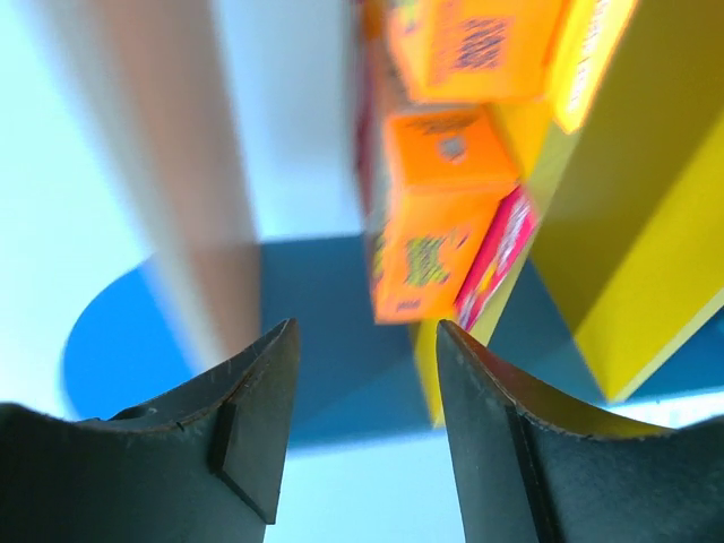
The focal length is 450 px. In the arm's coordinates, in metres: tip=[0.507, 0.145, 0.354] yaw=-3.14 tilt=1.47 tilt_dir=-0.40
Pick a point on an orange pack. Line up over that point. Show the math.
Orange pack: pixel (436, 169)
Where the gripper would land: right of the picture
Gap right in the picture ≈ -0.037 m
Gap up in the picture ≈ 0.045 m
Picture right, in the arm's axes = (cos(yaw), sin(yaw)) = (cos(-3.14), sin(-3.14)) = (-1.000, -0.002)
Picture up, in the arm's axes = (-sin(yaw), cos(yaw)) = (0.002, -1.000)
Move = gap right · picture right + gap up · picture up = -0.037 · (-1.000, -0.002) + 0.045 · (0.002, -1.000) = (0.037, -0.045) m
New position = tip + move = (0.507, 0.145) + (0.037, -0.045) = (0.544, 0.100) m
Length of the move = √(0.037² + (-0.045)²) = 0.058 m
Lined up to begin with (within 0.02 m)? 0.058 ≥ 0.02, so no
